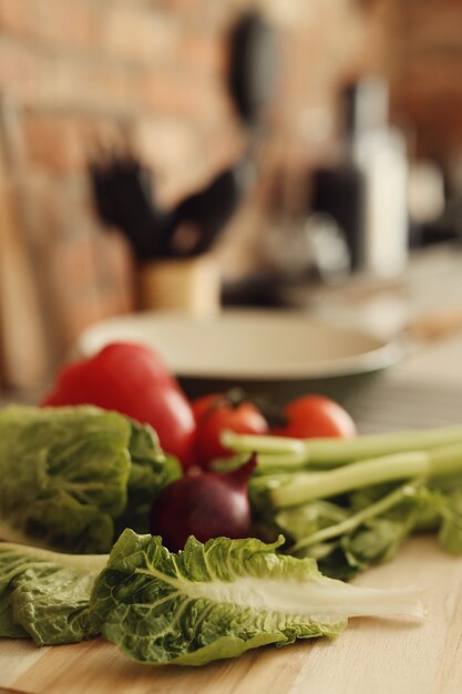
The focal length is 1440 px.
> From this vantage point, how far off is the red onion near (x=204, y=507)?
Looks like 35.0 inches.
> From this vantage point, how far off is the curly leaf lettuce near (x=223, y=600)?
Looks like 32.7 inches.
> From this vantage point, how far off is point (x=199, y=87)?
Looks like 83.8 inches.
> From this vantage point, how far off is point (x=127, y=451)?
Looks like 35.7 inches.
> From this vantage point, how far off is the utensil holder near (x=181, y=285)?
Looks like 65.2 inches.
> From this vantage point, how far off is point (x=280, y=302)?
Looks like 74.8 inches.
